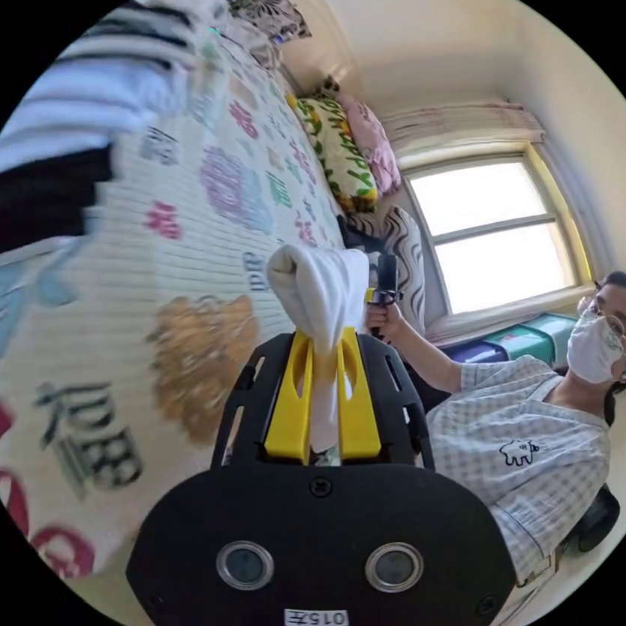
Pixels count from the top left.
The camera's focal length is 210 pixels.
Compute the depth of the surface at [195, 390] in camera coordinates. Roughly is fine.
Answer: Roughly 187 mm
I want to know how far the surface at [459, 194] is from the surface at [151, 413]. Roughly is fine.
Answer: Roughly 2385 mm
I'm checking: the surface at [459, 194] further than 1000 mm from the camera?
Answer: Yes
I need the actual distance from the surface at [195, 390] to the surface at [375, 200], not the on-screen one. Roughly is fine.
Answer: Roughly 1538 mm
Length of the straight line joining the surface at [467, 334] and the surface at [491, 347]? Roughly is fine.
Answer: Roughly 252 mm
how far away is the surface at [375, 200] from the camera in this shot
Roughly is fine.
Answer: Roughly 1327 mm
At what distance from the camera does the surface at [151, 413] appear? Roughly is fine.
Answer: Roughly 137 mm
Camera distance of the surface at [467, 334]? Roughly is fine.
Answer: Roughly 1190 mm
